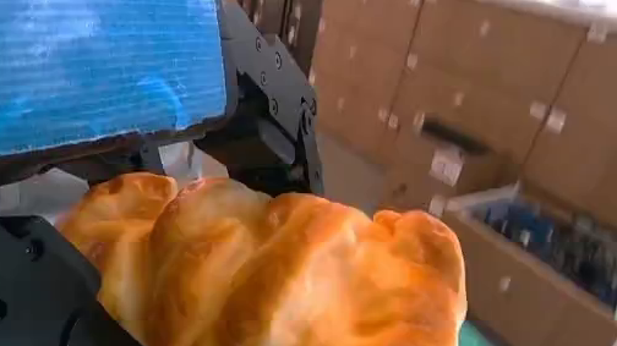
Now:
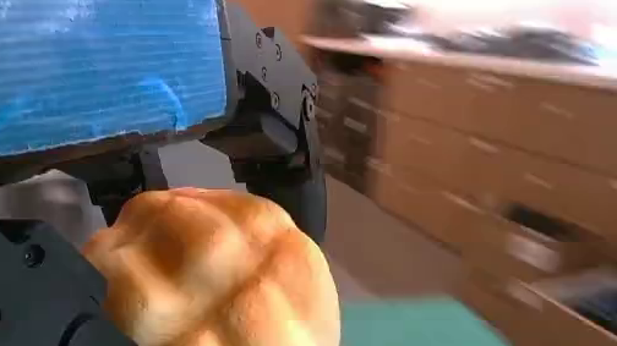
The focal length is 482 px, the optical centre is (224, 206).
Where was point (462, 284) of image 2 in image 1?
[382, 197]
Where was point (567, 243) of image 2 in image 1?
[477, 160]
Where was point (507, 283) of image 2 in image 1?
[422, 196]
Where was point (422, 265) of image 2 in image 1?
[348, 179]
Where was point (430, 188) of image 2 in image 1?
[360, 104]
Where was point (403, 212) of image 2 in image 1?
[333, 126]
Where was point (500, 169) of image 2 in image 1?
[427, 87]
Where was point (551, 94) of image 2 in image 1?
[481, 13]
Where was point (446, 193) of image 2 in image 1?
[375, 109]
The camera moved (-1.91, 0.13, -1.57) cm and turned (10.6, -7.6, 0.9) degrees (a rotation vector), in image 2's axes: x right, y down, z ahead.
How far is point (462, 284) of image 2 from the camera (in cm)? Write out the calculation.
Same point in image 1: (382, 197)
Lens distortion: small
With the camera's turn undone = (382, 197) rotated by (-10.6, 7.6, -0.9) degrees = (460, 286)
Disparity in x = 460 - 462 = -2 px, too small to triangulate
Depth: about 172.5 cm
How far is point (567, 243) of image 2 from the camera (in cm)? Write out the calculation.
Same point in image 1: (477, 160)
Lens distortion: small
With the camera's turn undone = (477, 160) rotated by (-10.6, 7.6, -0.9) degrees = (565, 245)
Disparity in x = 565 - 567 = -2 px, too small to triangulate
Depth: about 143.7 cm
